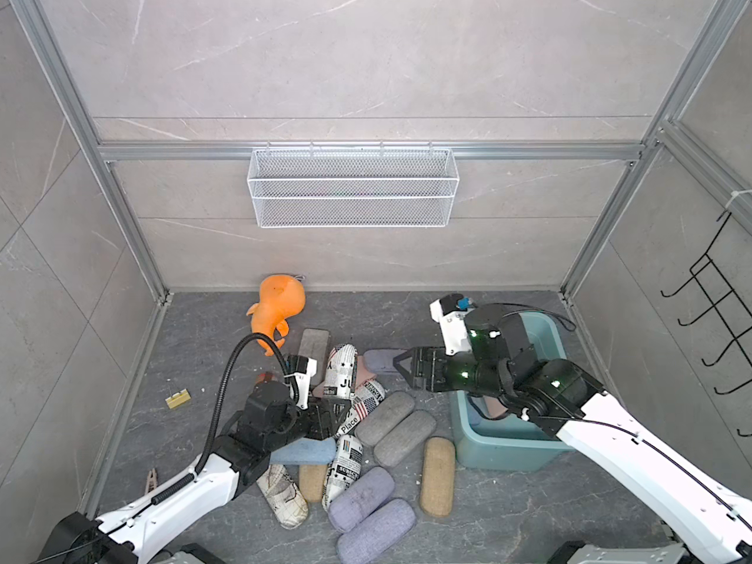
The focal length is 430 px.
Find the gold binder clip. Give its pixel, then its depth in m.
(176, 400), 0.988 m
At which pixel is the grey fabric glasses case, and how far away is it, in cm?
(411, 433), 91.6 cm
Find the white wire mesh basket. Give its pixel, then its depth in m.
(288, 192), 0.901 m
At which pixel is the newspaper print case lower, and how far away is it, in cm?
(347, 467), 86.1 cm
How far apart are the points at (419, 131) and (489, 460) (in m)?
0.716
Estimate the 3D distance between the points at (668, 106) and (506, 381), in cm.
75.6
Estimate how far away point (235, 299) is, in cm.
121.3
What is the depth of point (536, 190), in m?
1.035
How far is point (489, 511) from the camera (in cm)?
85.1
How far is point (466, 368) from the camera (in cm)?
60.2
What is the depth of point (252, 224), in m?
0.953
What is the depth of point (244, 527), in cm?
82.9
